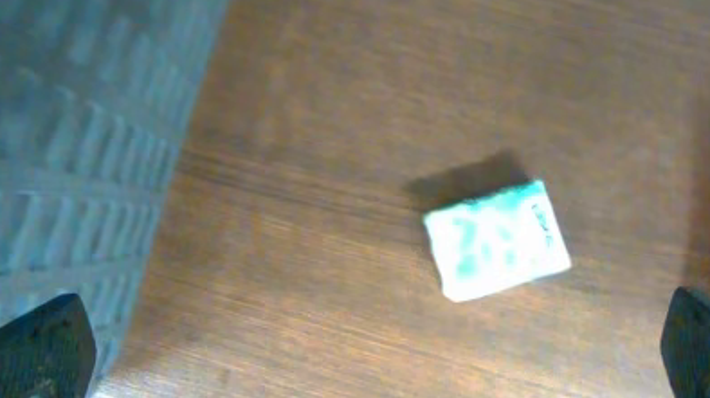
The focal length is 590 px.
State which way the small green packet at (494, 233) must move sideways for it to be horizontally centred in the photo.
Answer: left
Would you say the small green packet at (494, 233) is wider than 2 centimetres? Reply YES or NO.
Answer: YES
